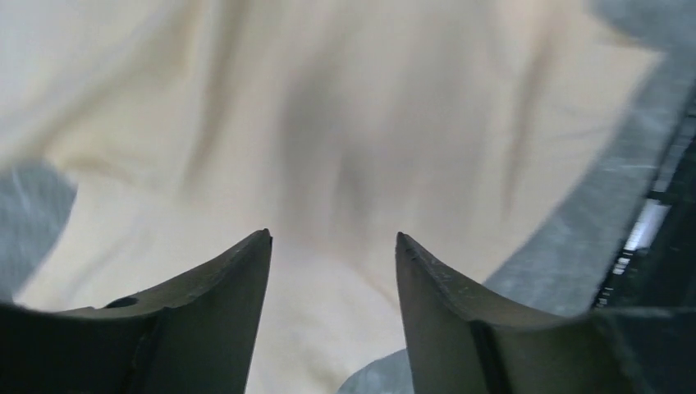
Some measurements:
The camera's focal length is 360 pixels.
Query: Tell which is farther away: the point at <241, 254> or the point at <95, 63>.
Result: The point at <95, 63>.
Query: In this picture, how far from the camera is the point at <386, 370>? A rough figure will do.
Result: 0.23 metres.
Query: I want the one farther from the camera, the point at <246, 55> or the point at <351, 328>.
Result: The point at <351, 328>.
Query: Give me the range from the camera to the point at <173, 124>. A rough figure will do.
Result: 0.19 metres.
